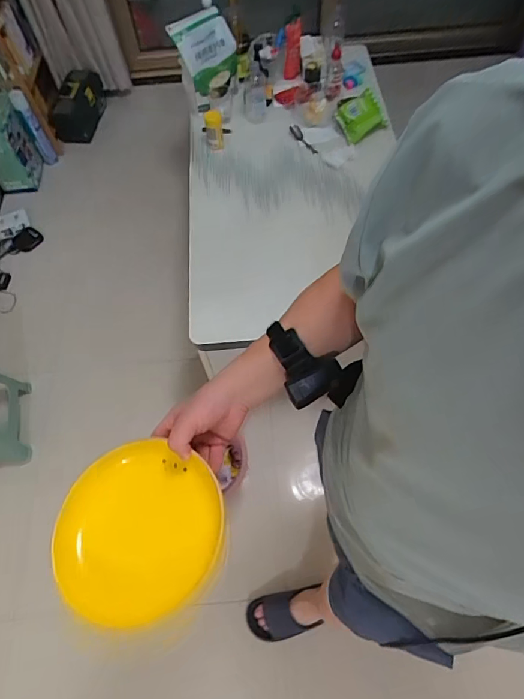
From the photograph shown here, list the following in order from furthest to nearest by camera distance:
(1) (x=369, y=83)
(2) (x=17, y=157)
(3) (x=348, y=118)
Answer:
(2) (x=17, y=157) > (1) (x=369, y=83) > (3) (x=348, y=118)

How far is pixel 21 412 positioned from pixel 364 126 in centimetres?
148.1

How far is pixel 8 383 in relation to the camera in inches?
57.10

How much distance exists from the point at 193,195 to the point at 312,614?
1.18m

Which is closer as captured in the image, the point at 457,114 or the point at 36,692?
the point at 457,114

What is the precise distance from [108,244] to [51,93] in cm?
57.6

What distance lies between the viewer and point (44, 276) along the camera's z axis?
173.8 centimetres

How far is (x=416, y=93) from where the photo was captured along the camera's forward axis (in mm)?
1720

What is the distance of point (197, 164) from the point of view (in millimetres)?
1231

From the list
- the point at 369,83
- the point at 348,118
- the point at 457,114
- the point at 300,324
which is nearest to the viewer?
the point at 457,114

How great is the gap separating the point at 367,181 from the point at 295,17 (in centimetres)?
51.5

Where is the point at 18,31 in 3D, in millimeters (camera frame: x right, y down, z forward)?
(-686, -895, 1217)

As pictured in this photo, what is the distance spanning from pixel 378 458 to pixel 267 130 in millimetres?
1141

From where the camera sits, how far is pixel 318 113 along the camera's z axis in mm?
1275

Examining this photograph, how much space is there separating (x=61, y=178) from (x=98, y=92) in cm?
35.7

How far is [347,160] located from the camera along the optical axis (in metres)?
1.27

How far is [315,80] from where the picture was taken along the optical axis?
129.2 centimetres

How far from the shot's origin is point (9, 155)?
58.79 inches

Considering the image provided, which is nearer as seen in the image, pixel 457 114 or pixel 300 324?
pixel 457 114

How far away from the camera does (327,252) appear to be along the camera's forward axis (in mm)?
1330

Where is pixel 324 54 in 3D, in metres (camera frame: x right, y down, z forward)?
(0.185, -0.878, 1.289)

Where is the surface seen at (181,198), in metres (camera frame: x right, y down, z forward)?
(-0.331, -0.623, 1.787)

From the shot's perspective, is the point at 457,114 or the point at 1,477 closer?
the point at 457,114
